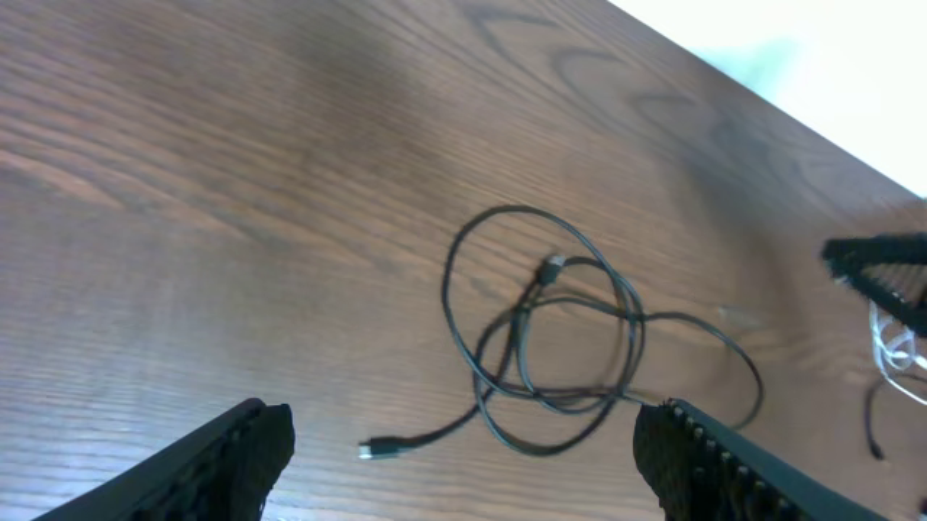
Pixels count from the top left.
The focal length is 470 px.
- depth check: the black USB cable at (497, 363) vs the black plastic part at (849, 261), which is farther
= black USB cable
